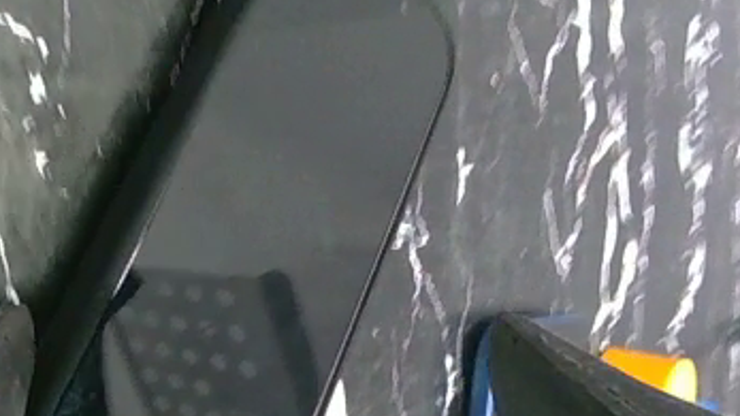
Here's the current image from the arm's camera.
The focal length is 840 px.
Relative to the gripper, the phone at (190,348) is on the left.
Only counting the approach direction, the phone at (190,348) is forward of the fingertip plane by 0.010 m.
